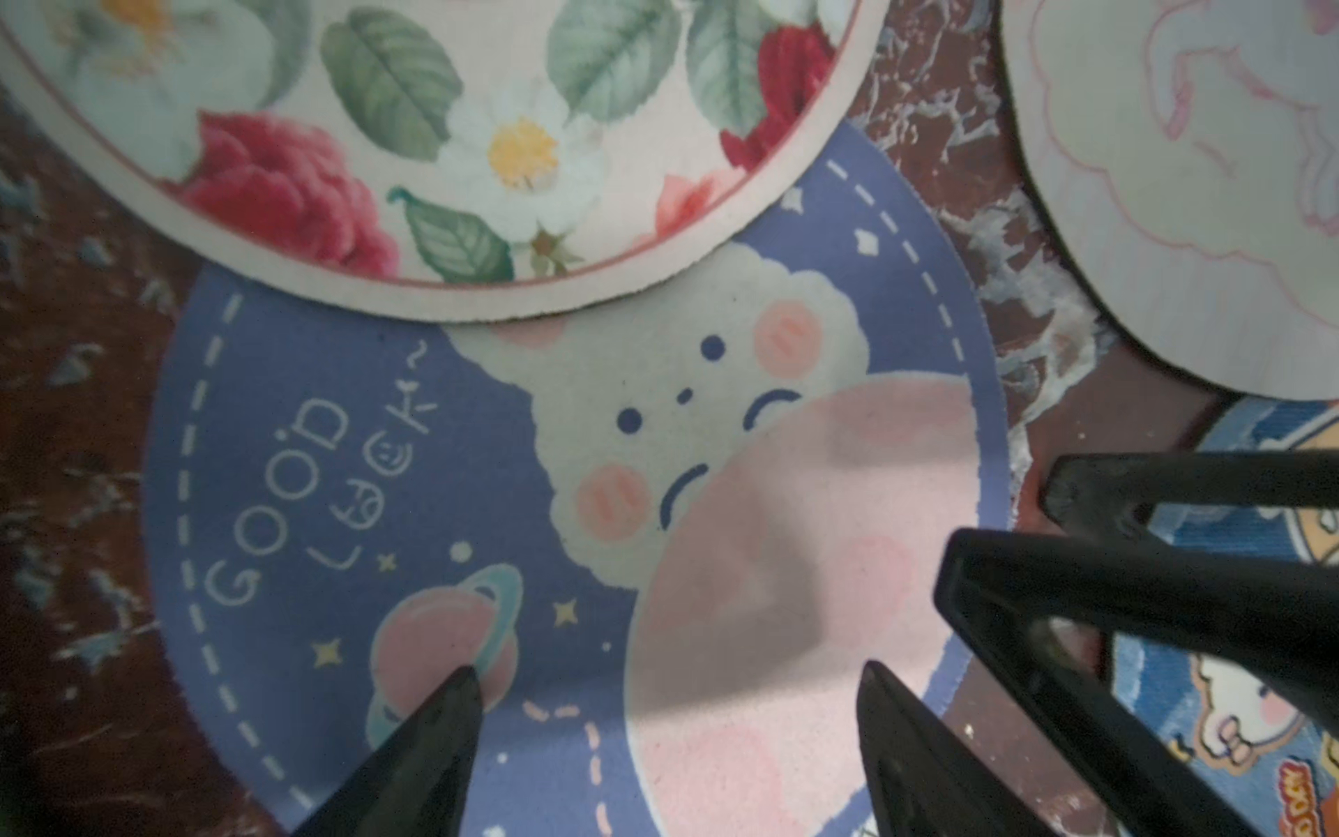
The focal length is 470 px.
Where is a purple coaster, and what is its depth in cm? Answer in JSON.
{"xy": [434, 471], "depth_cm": 9.3}
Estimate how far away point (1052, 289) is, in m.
0.113
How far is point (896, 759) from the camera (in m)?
0.079
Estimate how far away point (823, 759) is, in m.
0.111
